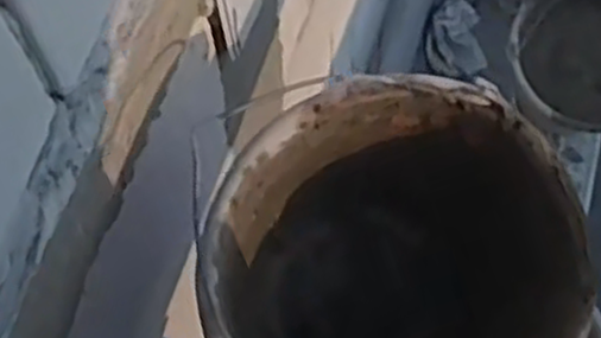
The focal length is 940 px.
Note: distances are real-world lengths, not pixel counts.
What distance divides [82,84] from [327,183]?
0.267 meters

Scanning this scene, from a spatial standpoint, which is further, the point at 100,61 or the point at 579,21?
the point at 579,21

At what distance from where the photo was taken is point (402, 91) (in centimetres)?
59.3

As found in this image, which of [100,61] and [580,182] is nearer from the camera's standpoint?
[100,61]

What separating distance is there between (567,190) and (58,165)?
1.021 feet

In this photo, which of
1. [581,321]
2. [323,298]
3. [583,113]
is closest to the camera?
[581,321]

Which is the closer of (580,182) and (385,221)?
(385,221)

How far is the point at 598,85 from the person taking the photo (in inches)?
61.44

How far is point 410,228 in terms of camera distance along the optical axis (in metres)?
0.765

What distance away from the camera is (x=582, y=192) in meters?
1.633

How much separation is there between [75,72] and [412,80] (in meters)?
0.211

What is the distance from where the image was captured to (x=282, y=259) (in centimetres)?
70.9

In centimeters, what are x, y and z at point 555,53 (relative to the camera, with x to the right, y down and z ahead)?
(42.6, -19.2, 156.4)

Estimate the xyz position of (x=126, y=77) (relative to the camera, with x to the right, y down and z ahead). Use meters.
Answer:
(-0.100, -0.052, 0.542)

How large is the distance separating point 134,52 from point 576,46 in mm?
1175

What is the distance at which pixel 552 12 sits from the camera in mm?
1575

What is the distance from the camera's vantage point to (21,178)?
0.480 meters

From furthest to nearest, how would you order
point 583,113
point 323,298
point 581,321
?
point 583,113, point 323,298, point 581,321

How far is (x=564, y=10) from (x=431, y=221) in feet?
3.035

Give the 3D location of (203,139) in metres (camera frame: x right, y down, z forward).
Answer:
(-0.089, -0.027, 0.867)

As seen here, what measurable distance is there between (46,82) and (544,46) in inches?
47.90

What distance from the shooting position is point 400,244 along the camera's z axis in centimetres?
76.1

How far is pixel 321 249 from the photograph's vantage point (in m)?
0.728
